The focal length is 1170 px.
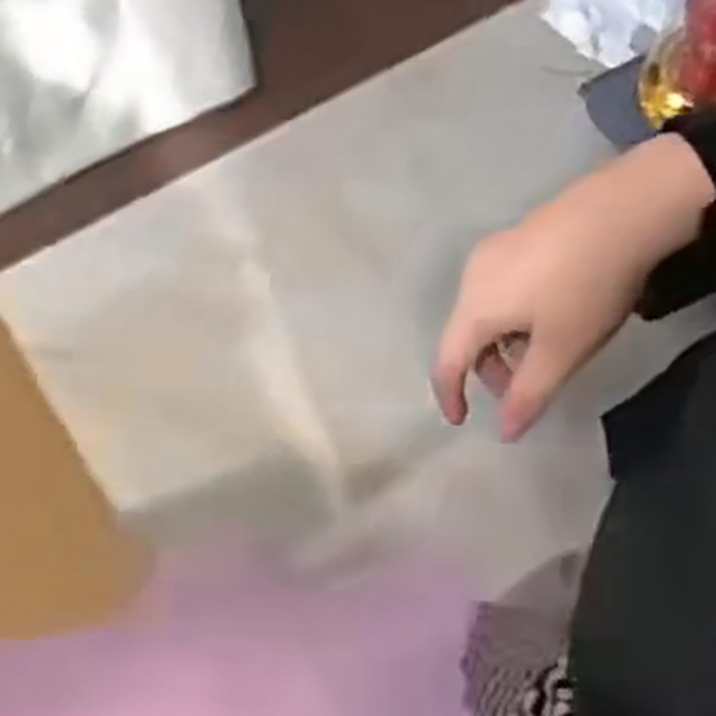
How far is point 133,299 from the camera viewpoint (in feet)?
4.695

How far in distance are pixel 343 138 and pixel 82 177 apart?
34.7cm

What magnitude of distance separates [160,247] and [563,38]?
1.985 ft

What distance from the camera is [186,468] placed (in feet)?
4.618

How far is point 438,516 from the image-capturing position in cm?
126.1

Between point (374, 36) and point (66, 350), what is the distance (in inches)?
23.26

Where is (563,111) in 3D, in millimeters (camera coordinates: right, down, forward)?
(279, -335, 1567)

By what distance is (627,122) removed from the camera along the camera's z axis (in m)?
1.389

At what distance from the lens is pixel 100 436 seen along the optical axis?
1.376 m

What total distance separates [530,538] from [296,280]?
18.41 inches

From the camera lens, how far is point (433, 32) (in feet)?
5.185

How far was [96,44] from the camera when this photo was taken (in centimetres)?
122.9

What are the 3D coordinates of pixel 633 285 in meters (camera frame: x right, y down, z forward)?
(0.108, -0.029, 0.456)

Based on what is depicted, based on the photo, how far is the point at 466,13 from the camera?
1.584 metres

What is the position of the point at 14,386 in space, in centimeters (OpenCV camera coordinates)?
(-16.1, 1.3, 55.5)

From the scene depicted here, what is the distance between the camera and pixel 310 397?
4.910 feet

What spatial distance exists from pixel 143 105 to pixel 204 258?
232 mm
